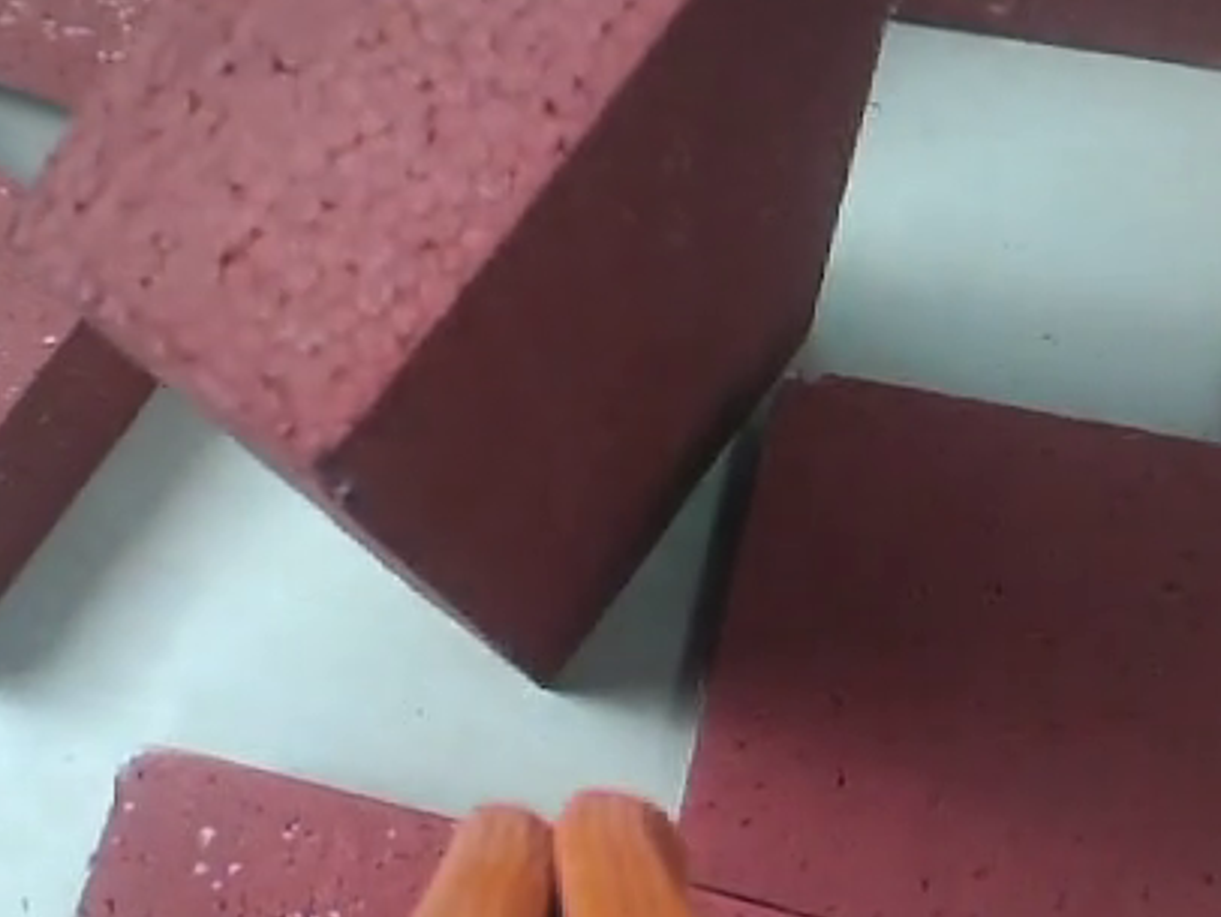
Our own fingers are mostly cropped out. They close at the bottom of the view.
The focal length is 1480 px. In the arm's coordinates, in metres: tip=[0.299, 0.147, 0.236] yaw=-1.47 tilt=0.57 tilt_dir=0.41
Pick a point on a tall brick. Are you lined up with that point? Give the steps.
Tall brick: pixel (449, 193)
Spot straight below the gripper: (720, 844)
Offset right in the image ≈ -0.013 m
Offset up in the image ≈ 0.066 m
Image right, in the arm's axes = (cos(yaw), sin(yaw)) = (cos(-1.47), sin(-1.47)) = (0.101, -0.995)
Image up, in the arm's axes = (-sin(yaw), cos(yaw)) = (0.995, 0.101)
Move = offset right * image right + offset up * image up = -0.013 * (0.101, -0.995) + 0.066 * (0.995, 0.101) = (0.064, 0.020) m
New position = tip + move = (0.299, 0.147) + (0.064, 0.020) = (0.363, 0.167) m
Distance to move = sqrt(0.064^2 + 0.020^2) = 0.067 m
Lined up (within 0.02 m)? 0.067 >= 0.02, so no
